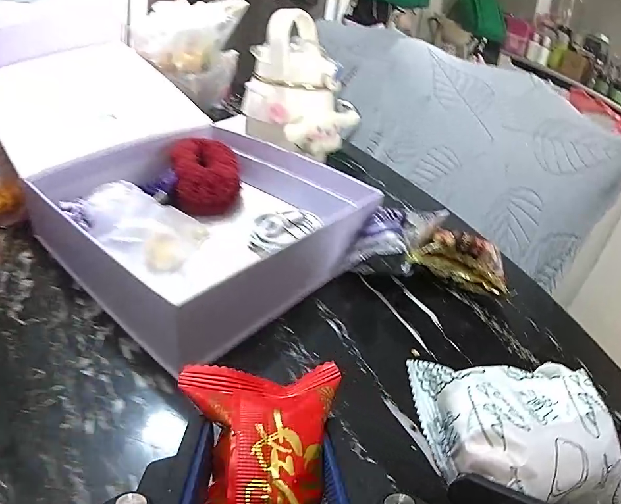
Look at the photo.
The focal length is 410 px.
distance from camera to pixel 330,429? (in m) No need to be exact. Roughly 0.10 m.
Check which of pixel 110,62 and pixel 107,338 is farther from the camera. Pixel 110,62.
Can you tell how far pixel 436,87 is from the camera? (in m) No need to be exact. Roughly 0.61 m.
